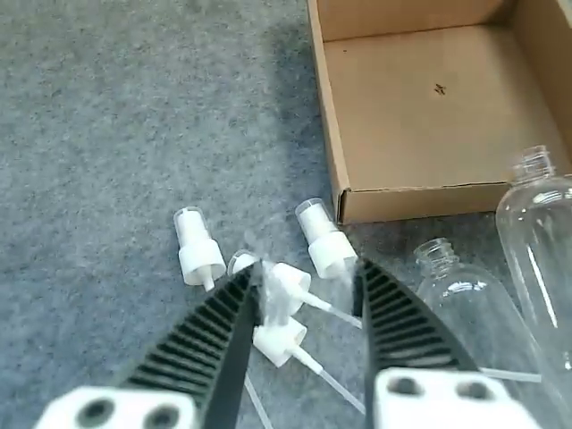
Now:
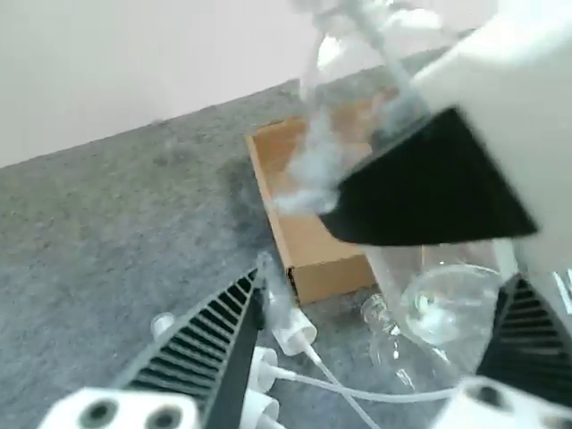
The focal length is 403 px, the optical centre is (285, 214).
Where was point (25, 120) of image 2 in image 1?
out of view
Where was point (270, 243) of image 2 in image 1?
[316, 142]
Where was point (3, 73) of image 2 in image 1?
out of view
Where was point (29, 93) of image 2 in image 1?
out of view
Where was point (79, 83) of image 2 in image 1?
out of view
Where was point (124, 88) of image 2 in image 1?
out of view
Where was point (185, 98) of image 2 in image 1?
out of view
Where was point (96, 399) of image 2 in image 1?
on the gripper
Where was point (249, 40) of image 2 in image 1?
out of view
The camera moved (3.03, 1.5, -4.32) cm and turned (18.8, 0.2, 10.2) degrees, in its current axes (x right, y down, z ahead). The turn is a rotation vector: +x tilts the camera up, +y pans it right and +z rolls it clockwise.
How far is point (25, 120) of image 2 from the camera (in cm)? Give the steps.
Match in image 1: out of view, so can't triangulate
Depth by eye ~ 42.5 cm
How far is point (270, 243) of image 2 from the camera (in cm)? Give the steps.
Match in image 1: (316, 142)
Lens distortion: small
With the camera's turn undone = (316, 142) rotated by (-18.8, -0.2, -10.2) degrees = (313, 271)
Parallax in x = 313 - 270 = 43 px
Pixels from centre = 313 - 285 = 28 px
Depth = (focal length * move right - pixels from centre * move ahead) / parallax = (403 * 3.03 - 28 * (-4.32)) / 43 = (1221.09 - (-120.96)) / 43 = 1342.05 / 43 = 31.2 cm
